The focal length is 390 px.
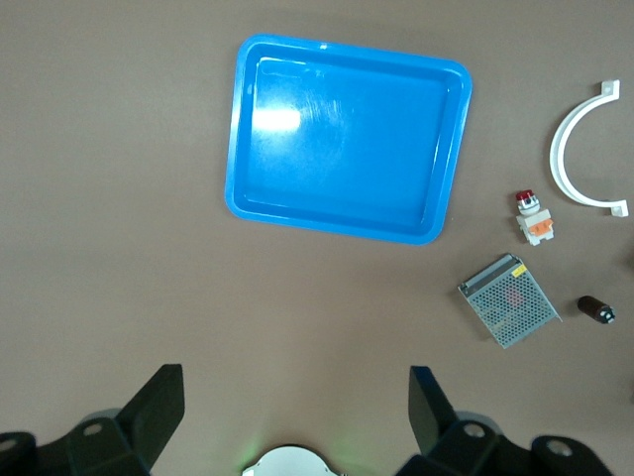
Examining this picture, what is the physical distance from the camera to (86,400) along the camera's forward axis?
69.7 cm

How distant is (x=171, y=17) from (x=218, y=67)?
95 millimetres

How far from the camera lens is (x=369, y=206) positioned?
1.978 feet

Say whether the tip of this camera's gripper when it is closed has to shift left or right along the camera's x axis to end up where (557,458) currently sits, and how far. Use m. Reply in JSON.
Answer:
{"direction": "right", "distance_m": 0.067}

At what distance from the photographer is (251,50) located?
53.2 cm

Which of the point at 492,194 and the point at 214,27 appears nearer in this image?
the point at 214,27

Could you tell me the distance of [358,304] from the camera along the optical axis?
63.9 centimetres

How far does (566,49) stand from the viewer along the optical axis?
54.3 centimetres

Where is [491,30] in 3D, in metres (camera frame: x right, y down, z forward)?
(0.244, -0.302, 0.541)

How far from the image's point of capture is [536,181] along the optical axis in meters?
0.587

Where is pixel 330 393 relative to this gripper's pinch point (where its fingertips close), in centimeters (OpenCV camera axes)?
(2.8, 20.4, 51.2)

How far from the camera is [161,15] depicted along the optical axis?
55.1cm

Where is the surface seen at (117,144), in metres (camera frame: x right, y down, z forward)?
(-0.315, -0.152, 0.593)

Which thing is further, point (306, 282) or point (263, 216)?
point (306, 282)

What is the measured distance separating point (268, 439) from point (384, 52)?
675 millimetres

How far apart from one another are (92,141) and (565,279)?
2.572 ft

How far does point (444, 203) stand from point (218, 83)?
38.1 cm

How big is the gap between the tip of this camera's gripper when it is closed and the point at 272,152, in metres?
0.473

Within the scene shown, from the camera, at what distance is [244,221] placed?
614 mm

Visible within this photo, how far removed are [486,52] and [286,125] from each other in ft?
1.010

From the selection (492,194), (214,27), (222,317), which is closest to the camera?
(214,27)

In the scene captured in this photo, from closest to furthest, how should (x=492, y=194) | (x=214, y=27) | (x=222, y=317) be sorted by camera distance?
(x=214, y=27) → (x=492, y=194) → (x=222, y=317)

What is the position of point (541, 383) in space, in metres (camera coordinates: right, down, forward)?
(0.384, 0.244, 0.660)

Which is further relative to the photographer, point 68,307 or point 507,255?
point 68,307

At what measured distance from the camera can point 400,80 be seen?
1.837ft

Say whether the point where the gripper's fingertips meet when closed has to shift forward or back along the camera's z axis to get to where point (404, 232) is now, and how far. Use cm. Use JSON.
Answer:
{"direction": "forward", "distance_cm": 42.3}

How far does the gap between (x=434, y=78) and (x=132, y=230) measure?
1.718 feet
